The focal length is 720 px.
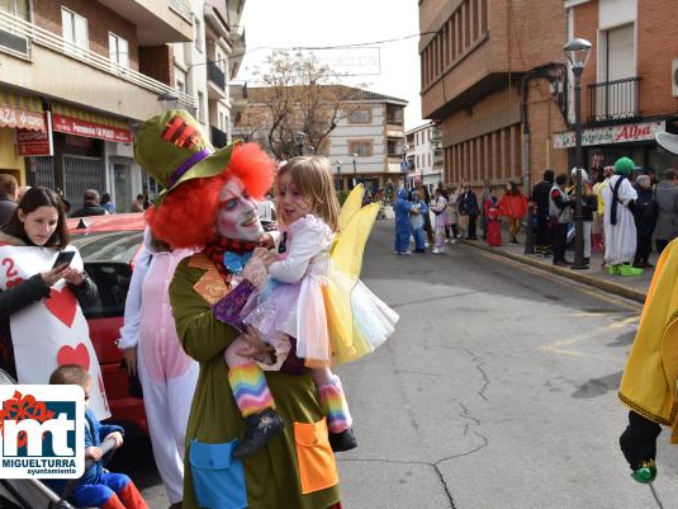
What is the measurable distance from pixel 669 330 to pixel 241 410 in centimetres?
138

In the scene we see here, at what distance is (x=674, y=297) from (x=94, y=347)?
327 centimetres

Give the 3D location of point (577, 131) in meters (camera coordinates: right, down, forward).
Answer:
(4.45, -2.30, 13.44)

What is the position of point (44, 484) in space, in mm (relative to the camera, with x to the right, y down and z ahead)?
(-1090, 850, 2682)

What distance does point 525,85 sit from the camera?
76.0 ft

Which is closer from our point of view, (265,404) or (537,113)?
(265,404)

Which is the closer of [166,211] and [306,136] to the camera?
[166,211]

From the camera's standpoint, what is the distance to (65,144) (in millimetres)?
19214

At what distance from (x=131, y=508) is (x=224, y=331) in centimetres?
134

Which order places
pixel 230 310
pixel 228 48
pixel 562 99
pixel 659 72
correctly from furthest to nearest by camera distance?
pixel 228 48, pixel 562 99, pixel 659 72, pixel 230 310

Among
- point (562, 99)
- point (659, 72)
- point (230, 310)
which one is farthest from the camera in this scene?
point (562, 99)

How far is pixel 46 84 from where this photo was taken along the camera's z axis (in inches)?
619

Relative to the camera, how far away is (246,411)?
2.27 metres

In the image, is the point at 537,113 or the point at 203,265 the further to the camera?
the point at 537,113

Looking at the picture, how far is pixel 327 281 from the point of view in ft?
7.47

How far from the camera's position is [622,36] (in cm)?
2006

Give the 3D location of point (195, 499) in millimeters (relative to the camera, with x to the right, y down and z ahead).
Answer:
(-472, 807, 2383)

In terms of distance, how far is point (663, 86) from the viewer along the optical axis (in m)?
18.3

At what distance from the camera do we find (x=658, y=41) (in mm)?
18498

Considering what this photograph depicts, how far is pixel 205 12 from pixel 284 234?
34.2 meters

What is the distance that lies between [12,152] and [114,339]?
1318cm

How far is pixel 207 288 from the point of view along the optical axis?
2.40 m

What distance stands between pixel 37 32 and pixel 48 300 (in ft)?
46.9
